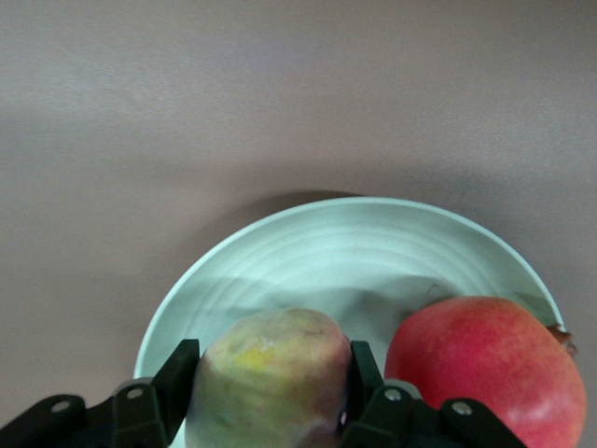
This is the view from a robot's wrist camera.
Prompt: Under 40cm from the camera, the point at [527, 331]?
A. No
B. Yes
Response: B

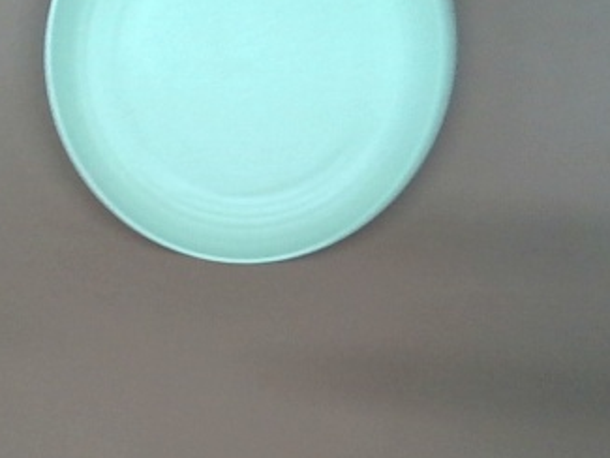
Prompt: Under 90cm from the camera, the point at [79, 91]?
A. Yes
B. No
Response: A

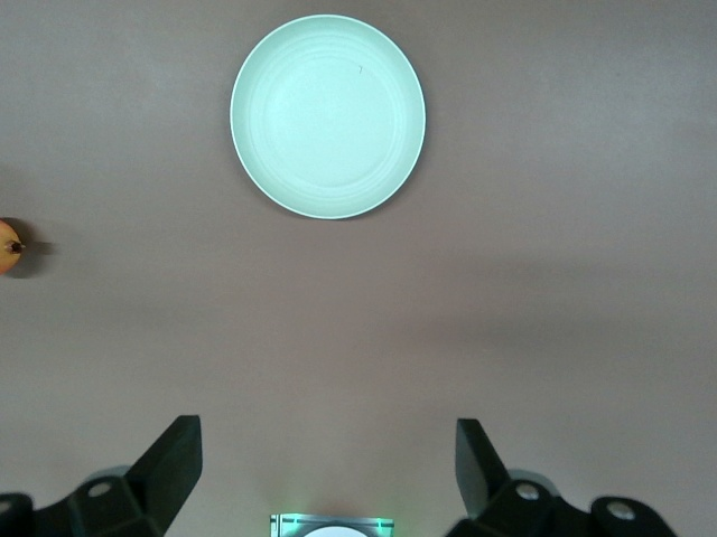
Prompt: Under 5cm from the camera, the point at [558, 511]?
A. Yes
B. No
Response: B

